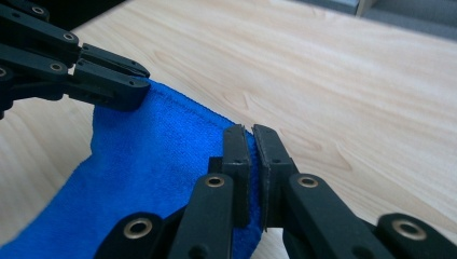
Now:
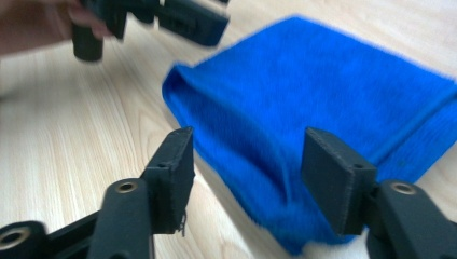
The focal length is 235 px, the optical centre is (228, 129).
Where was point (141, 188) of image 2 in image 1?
on the gripper
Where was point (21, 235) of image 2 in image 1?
on the gripper
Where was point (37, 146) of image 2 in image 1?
out of view
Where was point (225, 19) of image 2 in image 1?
moved
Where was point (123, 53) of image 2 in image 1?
out of view
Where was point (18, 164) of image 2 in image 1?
out of view
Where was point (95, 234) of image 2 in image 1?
on the gripper
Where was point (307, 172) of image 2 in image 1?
on the gripper
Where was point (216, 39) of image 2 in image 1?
moved
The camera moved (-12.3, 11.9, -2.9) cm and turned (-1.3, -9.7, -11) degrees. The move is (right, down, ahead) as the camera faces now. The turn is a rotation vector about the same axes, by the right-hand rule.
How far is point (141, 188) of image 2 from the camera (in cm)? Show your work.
In image 1: it moves with the camera, so can't triangulate
Depth by eye ≈ 6.4 cm
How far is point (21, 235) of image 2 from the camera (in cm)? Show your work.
In image 1: it moves with the camera, so can't triangulate
Depth by eye ≈ 5.2 cm
